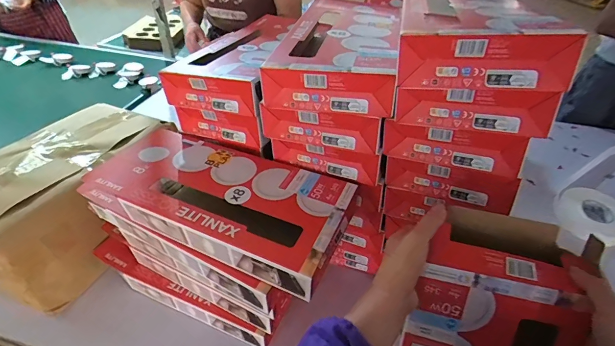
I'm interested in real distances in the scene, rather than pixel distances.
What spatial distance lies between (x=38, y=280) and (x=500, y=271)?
74.3cm

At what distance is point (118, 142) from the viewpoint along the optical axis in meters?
0.789

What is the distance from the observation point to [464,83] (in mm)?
405

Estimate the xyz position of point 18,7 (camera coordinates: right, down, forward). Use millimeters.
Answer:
(-1414, -811, 1734)

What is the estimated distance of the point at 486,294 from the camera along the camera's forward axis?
385 mm

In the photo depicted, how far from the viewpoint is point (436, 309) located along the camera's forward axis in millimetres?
406

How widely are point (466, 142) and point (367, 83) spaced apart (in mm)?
153

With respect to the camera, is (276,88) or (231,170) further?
(231,170)

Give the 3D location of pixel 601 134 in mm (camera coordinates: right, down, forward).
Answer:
(990, -131, 1196)

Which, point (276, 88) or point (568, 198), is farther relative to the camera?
point (568, 198)

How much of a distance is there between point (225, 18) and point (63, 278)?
103.5cm

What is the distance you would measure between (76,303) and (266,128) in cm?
54.9

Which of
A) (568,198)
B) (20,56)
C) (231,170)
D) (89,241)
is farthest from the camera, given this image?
(20,56)

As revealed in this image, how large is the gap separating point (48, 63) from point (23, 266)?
1347 millimetres

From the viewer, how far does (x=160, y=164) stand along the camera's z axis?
1.942 ft

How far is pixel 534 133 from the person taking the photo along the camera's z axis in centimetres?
42.0

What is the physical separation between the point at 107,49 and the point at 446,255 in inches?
74.95

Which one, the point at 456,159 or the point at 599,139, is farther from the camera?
the point at 599,139

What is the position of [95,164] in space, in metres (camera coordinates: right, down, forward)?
(-0.432, -0.017, 0.722)

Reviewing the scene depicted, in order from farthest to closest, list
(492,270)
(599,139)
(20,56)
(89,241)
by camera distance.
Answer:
(20,56) → (599,139) → (89,241) → (492,270)

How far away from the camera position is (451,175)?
0.513 m

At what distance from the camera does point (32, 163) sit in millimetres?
698

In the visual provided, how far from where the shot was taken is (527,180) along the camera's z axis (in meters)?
1.024
